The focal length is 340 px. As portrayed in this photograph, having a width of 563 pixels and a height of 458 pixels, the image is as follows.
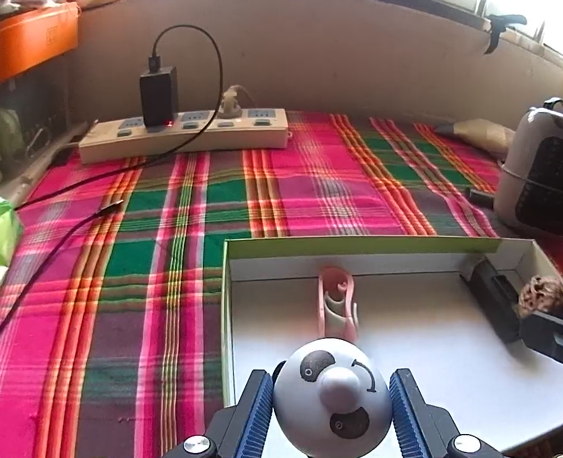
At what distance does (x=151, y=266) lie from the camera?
23.3 centimetres

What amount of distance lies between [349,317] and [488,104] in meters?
0.55

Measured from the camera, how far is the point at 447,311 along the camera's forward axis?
0.682 feet

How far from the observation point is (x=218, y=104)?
0.40 metres

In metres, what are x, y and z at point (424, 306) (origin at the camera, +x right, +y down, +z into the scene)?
(0.096, 0.050, 0.211)

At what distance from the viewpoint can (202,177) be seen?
1.092 ft

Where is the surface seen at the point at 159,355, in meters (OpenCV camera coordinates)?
(-0.072, 0.069, 0.178)

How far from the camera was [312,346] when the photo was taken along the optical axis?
0.380 feet

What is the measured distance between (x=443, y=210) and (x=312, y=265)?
174 mm

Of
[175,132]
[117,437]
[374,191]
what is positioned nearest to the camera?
[117,437]

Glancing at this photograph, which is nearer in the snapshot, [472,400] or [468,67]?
[472,400]

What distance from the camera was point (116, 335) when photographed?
18.8 cm

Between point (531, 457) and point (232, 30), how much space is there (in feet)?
1.92

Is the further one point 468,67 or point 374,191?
point 468,67

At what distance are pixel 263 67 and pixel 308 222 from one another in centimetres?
32.9

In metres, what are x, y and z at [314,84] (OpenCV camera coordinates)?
(0.045, -0.230, 0.507)

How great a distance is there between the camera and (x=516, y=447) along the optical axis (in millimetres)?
103

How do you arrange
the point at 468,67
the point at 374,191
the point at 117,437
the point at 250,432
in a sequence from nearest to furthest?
the point at 250,432 → the point at 117,437 → the point at 374,191 → the point at 468,67

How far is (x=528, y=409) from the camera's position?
147 mm

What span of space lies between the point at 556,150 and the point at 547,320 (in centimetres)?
21.2

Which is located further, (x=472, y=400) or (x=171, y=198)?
(x=171, y=198)

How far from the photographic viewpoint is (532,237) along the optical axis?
0.29 m

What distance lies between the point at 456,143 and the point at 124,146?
466 millimetres
